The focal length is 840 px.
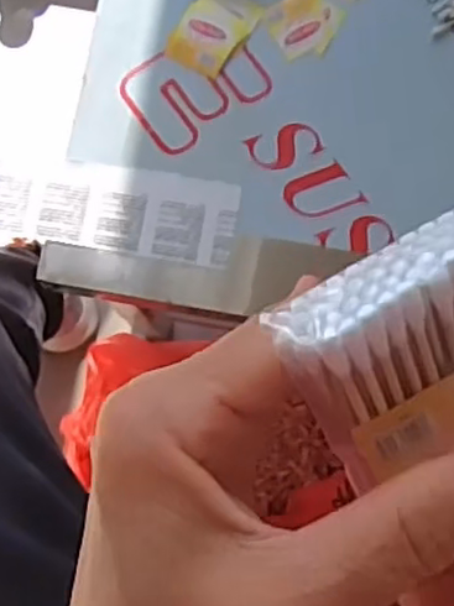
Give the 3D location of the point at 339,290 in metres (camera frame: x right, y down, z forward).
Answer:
(0.022, -0.003, 0.165)

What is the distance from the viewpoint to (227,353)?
17.8cm

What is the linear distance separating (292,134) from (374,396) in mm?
424

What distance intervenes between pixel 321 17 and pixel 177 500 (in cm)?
48.5

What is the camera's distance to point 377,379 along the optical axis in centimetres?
16.8

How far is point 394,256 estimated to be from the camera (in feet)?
0.541

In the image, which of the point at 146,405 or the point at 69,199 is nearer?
the point at 146,405

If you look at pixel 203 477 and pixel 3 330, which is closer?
pixel 203 477

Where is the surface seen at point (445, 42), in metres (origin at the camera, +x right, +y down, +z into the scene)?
(0.154, -0.183, 0.582)

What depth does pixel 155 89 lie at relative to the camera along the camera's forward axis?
0.580m

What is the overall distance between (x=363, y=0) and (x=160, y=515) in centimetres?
50.1

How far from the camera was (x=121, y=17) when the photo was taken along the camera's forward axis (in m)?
0.591

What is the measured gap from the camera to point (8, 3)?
1147 millimetres

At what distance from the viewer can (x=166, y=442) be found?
0.174 meters

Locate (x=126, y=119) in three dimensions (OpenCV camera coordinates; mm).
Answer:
(-69, -128, 577)

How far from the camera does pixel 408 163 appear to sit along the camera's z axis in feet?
1.894

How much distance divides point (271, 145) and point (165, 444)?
1.388 ft

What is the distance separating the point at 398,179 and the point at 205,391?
1.413 ft

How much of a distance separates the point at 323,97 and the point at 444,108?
0.085 m

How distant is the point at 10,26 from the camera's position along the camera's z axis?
3.569 feet

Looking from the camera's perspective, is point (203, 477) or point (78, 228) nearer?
point (203, 477)
